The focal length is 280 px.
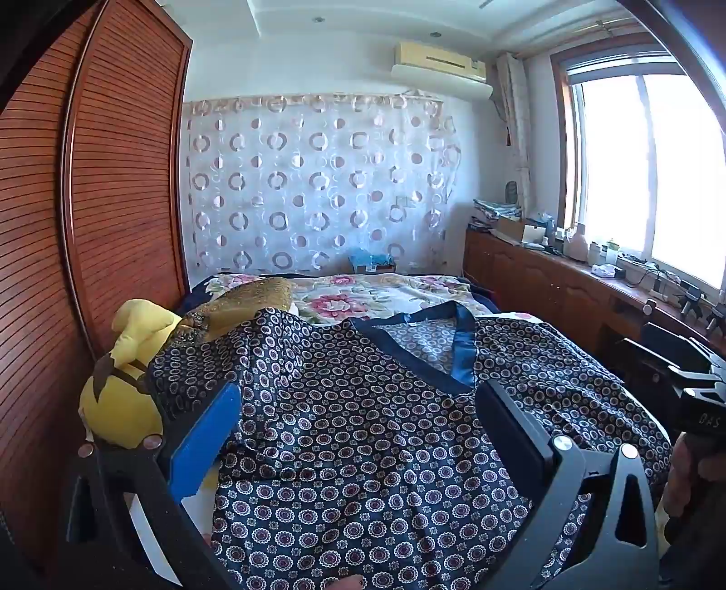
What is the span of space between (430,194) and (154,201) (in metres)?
1.883

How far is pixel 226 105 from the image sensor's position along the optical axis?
1.501 metres

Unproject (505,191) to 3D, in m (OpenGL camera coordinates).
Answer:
(1.326, 1.008, -2.080)

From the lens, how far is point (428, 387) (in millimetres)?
335

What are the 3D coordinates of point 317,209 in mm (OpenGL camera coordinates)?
(-283, 703, -1961)

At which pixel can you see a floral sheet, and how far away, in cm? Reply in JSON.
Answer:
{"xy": [363, 295], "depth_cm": 131.4}

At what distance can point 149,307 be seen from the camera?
0.493m

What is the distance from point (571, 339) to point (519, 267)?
1.948ft

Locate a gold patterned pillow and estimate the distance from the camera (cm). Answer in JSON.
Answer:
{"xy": [245, 300], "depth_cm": 44.9}

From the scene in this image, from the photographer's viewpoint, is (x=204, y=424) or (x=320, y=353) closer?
(x=204, y=424)

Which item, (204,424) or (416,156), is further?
(416,156)

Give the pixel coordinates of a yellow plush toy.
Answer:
(123, 400)

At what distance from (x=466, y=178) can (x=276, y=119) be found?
61.50 inches

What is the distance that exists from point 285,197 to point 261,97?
2.735 feet

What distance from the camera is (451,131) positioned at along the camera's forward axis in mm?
1837

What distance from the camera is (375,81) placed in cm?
161.1

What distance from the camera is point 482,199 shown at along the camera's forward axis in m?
2.090

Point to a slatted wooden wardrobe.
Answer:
(91, 204)

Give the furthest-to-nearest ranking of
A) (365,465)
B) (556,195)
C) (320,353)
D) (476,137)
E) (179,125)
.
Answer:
(476,137)
(556,195)
(179,125)
(320,353)
(365,465)

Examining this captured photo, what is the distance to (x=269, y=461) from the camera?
0.719 feet

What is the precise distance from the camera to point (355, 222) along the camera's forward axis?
203.7cm
